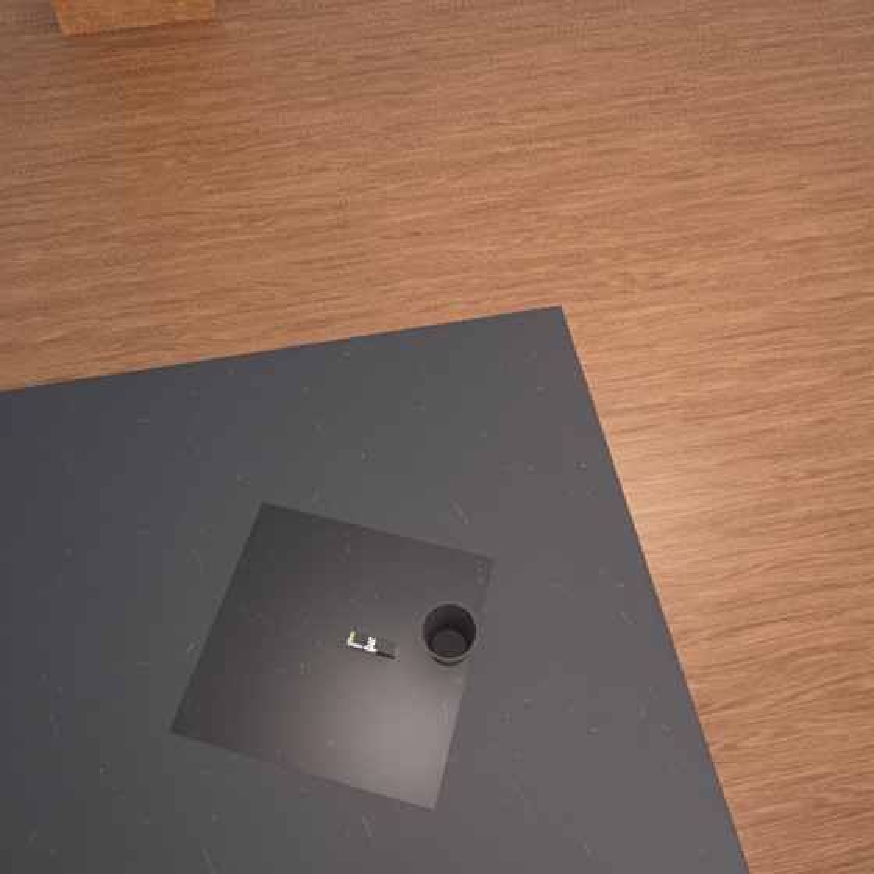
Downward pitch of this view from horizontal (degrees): 61 deg
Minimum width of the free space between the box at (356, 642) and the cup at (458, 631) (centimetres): 3.9 cm
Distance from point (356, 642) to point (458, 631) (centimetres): 13.1 cm
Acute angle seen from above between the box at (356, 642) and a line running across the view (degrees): 16 deg
